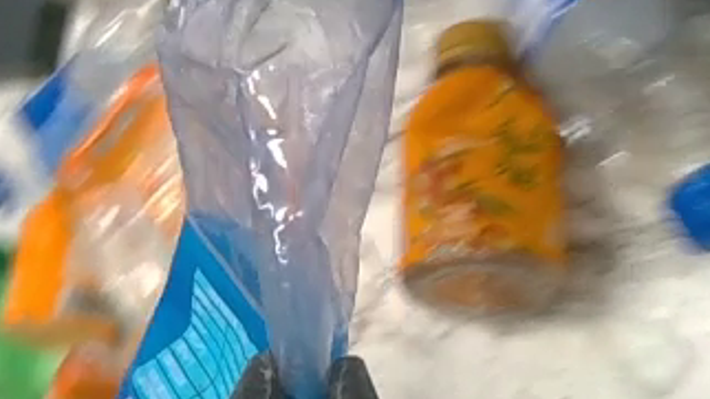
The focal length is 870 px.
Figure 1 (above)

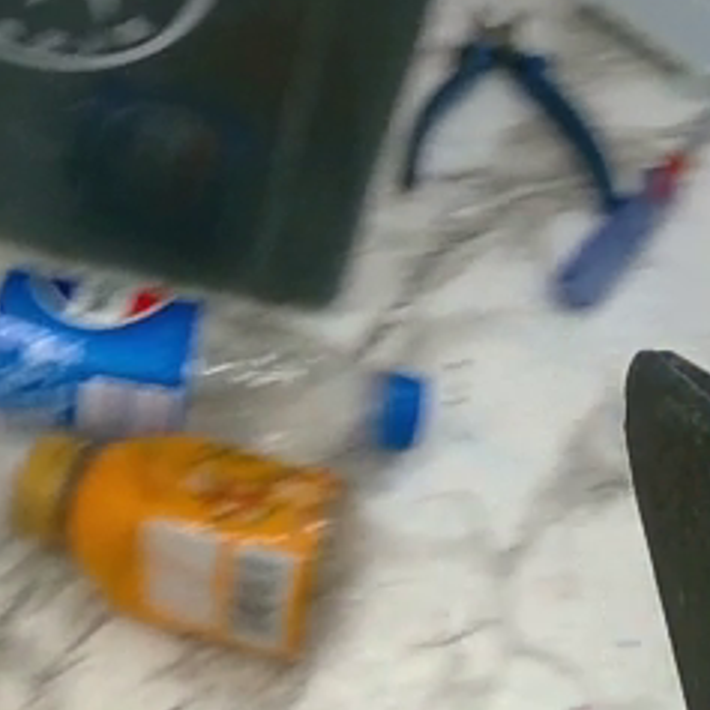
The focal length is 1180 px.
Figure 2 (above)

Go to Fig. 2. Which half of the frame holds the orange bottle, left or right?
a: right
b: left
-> b
